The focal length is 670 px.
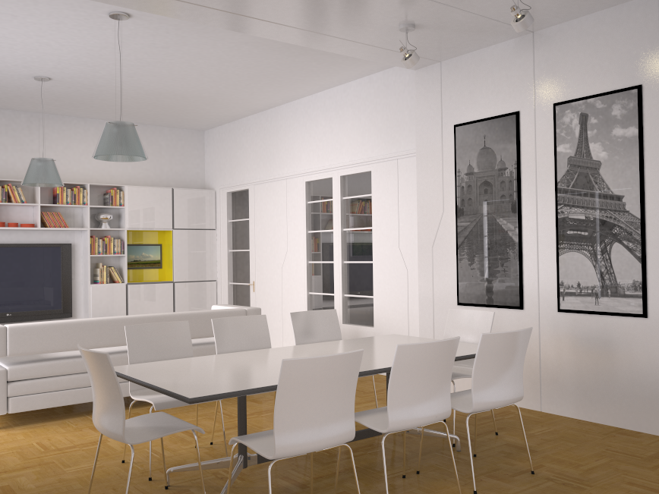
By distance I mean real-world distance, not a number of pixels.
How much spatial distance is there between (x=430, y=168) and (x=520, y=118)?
1.18 metres

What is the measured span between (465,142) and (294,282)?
3587 millimetres

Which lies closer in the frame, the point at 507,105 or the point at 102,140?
the point at 102,140

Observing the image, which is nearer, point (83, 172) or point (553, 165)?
point (553, 165)

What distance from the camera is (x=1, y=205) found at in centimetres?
933

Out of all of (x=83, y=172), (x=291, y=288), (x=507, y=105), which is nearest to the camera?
(x=507, y=105)

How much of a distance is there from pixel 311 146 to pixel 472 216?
3.10m

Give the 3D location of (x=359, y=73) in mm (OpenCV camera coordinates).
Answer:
(351, -2023, 7845)

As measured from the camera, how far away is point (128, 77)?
25.9ft

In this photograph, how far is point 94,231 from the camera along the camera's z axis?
10151 mm

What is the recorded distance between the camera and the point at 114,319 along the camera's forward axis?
6162mm

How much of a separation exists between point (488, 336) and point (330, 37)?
3.29 metres

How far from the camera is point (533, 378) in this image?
589 centimetres

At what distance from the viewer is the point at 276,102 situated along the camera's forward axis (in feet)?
30.3

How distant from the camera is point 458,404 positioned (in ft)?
13.5

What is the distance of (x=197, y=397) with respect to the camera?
3.26 m

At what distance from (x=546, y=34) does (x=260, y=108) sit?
480cm

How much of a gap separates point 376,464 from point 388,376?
2.00 feet

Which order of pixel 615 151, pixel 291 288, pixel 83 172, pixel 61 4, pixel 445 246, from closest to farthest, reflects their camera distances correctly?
pixel 615 151 < pixel 61 4 < pixel 445 246 < pixel 291 288 < pixel 83 172

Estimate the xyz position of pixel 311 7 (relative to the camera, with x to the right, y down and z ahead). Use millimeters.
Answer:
(-139, -1865, 5242)

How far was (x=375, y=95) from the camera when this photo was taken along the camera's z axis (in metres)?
7.82

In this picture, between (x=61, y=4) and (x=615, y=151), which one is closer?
(x=615, y=151)

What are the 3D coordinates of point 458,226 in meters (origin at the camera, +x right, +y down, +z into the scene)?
(1.27, -0.20, 6.55)
